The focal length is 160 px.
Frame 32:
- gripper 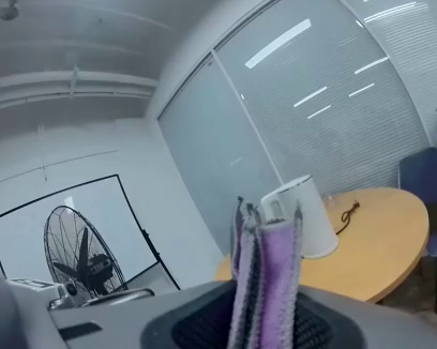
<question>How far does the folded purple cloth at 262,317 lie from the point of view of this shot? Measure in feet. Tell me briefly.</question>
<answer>Approximately 0.2 ft.</answer>
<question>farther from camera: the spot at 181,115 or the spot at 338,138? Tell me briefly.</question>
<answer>The spot at 181,115, I'd say.</answer>
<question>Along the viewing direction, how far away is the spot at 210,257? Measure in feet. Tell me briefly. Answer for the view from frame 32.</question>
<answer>5.7 ft, roughly.</answer>
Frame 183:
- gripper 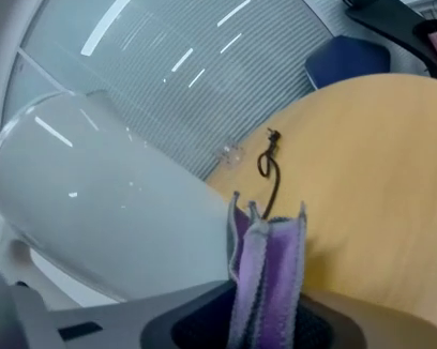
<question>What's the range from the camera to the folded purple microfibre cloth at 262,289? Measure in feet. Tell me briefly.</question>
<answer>Around 0.2 ft.</answer>
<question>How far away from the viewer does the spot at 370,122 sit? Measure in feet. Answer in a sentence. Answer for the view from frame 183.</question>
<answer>The camera is 0.5 ft from the spot at 370,122.</answer>
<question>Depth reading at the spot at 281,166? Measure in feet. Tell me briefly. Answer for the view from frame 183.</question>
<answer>Maybe 0.9 ft.</answer>
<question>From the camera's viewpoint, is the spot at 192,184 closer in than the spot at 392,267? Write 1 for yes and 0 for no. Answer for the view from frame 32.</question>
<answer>0</answer>
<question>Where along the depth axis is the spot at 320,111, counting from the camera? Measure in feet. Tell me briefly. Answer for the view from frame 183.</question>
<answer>Approximately 1.0 ft.</answer>
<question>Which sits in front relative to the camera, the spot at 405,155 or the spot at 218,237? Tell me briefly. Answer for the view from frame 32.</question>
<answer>Looks like the spot at 405,155.</answer>
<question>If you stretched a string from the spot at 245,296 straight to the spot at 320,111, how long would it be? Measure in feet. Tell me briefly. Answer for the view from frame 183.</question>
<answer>About 1.2 ft, straight-line.</answer>
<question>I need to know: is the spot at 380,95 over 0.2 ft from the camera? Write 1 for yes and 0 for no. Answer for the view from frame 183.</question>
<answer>1</answer>
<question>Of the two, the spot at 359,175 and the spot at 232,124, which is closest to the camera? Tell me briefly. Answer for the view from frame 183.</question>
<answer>The spot at 359,175.</answer>
